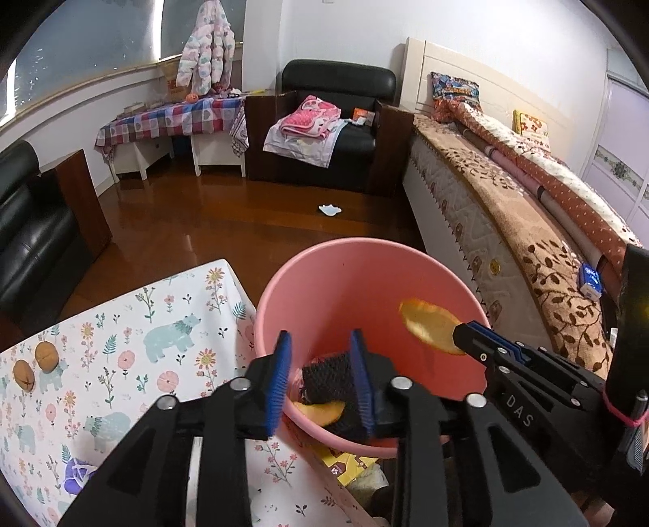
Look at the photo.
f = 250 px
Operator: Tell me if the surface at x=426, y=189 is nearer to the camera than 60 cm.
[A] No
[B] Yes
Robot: A
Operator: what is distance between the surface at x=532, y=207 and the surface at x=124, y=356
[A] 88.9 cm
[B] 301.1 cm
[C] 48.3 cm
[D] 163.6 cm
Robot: A
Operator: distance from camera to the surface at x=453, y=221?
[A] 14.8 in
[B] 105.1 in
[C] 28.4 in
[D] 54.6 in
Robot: C
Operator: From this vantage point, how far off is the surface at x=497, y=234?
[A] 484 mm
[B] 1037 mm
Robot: A
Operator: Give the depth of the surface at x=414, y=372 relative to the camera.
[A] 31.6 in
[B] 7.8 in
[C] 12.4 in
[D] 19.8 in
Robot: C
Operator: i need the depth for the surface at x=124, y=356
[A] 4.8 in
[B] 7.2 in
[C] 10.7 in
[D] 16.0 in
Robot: B
